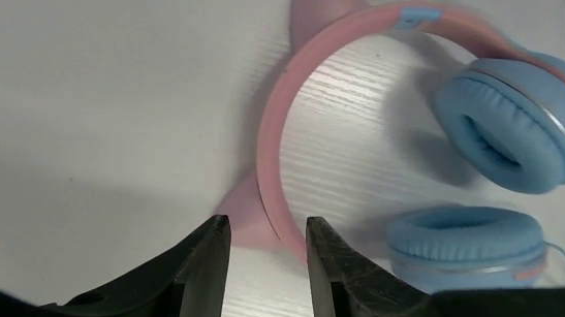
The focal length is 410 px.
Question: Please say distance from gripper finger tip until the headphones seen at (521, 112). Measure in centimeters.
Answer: 14

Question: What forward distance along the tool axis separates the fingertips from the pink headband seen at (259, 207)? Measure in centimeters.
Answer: 6

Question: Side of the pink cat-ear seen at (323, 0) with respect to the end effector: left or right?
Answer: right

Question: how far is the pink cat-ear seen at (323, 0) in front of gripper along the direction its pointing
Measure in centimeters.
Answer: 15

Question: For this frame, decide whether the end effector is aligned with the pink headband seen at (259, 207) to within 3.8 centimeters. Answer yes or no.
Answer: No

